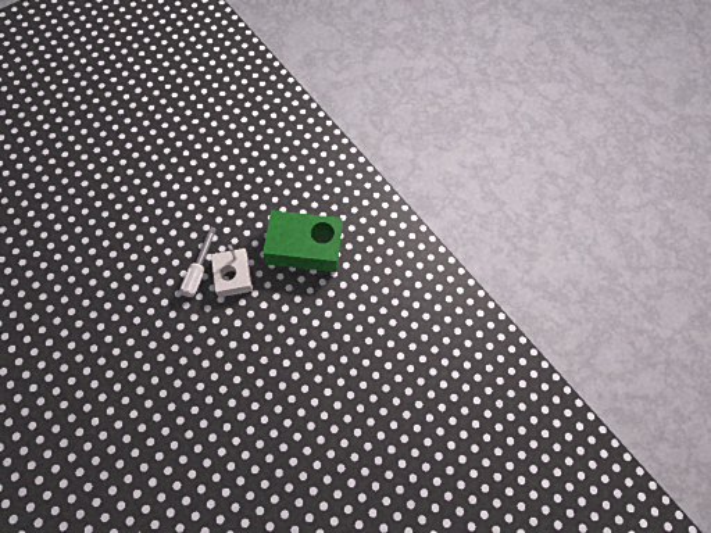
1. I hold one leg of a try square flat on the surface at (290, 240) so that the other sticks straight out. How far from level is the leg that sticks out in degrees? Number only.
90
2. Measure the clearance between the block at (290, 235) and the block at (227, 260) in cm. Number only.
2.7
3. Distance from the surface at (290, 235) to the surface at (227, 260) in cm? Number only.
10.3
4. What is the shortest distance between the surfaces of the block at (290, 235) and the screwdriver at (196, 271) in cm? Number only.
8.5
